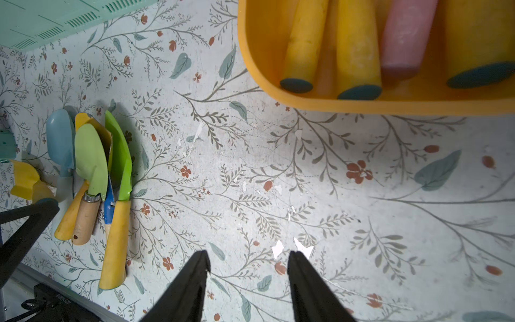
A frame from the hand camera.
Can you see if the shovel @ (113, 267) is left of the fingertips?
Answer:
yes
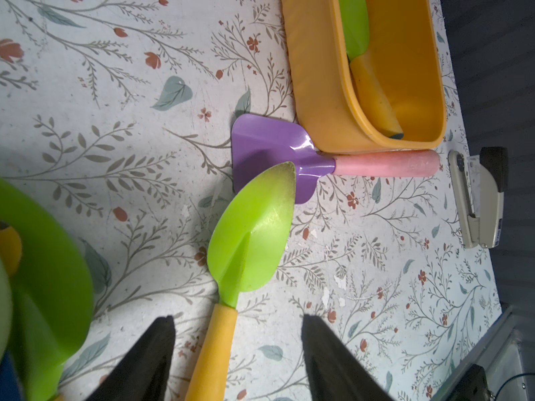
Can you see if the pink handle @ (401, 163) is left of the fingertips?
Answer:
no
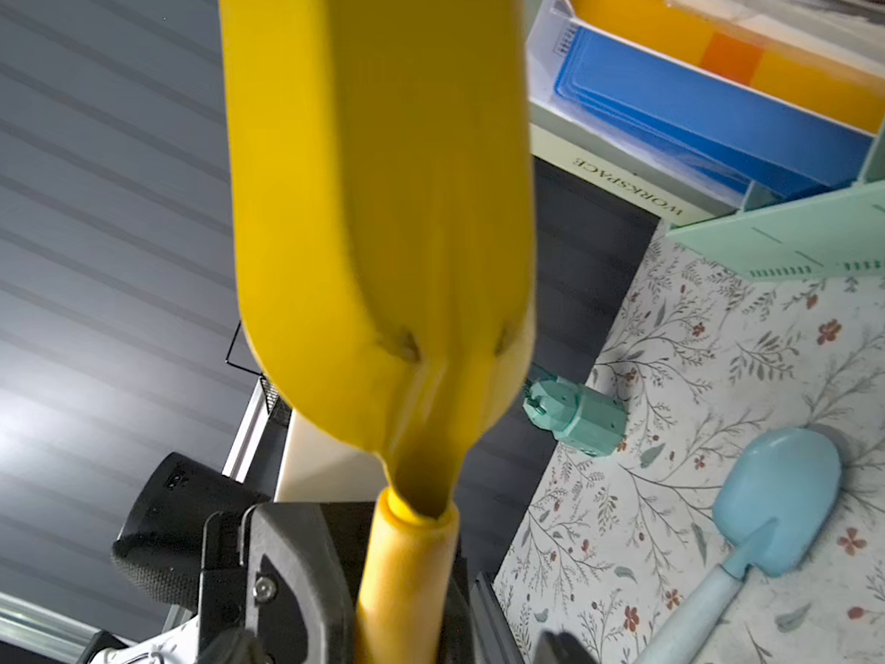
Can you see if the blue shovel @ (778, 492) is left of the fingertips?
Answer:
no
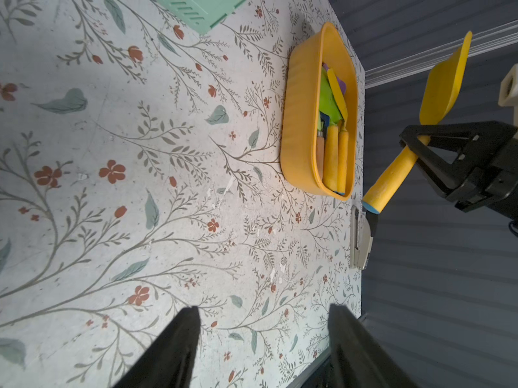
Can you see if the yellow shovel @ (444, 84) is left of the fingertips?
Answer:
no
